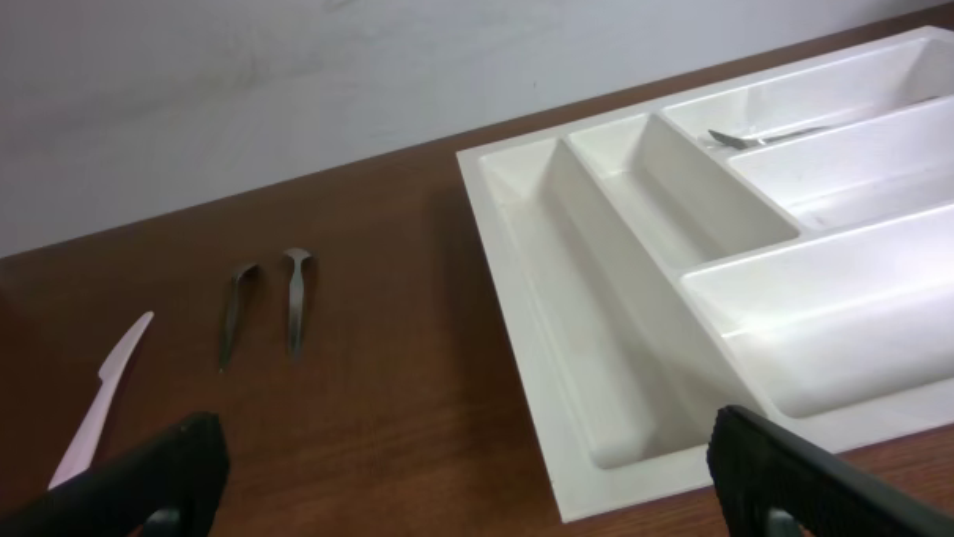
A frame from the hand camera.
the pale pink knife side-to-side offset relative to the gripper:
left: 25.8 centimeters
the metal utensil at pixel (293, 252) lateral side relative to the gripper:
left
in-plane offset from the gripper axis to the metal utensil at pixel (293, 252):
left: 16.7 centimeters, down: 13.5 centimeters
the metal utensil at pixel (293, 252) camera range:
47.5 centimeters
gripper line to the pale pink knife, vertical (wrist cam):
down: 19.3 centimeters
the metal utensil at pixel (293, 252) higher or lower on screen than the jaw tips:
higher
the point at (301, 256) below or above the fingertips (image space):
above
